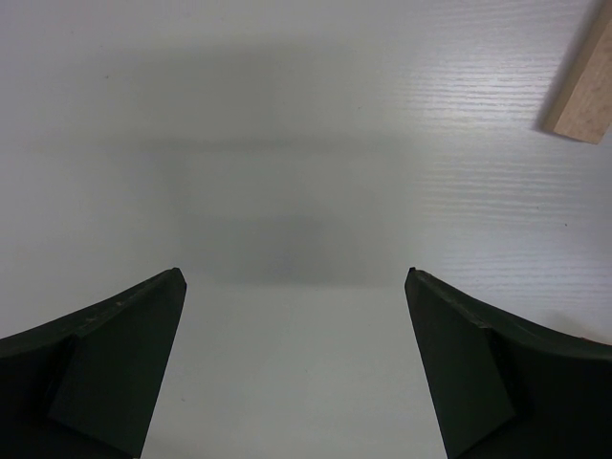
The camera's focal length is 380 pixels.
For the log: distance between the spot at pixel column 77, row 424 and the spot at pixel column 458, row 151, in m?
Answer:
0.209 m.
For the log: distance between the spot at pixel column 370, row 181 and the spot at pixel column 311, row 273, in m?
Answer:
0.075 m.
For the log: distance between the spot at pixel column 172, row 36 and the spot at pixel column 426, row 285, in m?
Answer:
0.203 m.
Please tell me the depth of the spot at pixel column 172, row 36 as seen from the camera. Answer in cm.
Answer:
21.9 cm.
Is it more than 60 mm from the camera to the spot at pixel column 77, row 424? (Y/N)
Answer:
Y.
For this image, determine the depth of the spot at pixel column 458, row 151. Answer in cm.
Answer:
21.4 cm.
